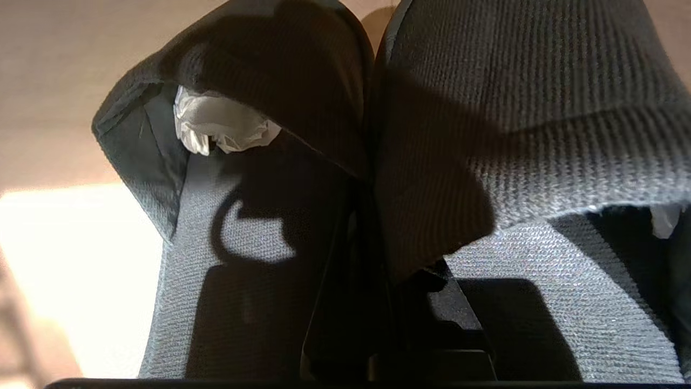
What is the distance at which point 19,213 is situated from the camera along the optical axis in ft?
1.260

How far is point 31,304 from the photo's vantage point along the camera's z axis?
1.330ft

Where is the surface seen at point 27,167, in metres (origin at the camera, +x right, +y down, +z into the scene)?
(-0.338, -0.033, 0.375)

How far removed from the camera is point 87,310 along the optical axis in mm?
410

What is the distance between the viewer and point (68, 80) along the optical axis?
1.182ft

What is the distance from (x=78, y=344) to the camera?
1.372 ft

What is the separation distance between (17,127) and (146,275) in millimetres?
202

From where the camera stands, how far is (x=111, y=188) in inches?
15.13

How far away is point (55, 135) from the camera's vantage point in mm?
370

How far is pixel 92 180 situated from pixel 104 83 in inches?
4.10

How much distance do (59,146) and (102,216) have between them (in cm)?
8.5

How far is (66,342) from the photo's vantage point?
0.417 metres

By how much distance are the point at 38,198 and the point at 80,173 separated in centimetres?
5.4

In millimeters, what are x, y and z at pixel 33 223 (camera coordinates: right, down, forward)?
(-342, 28, 387)

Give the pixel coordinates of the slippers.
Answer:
(513, 81)
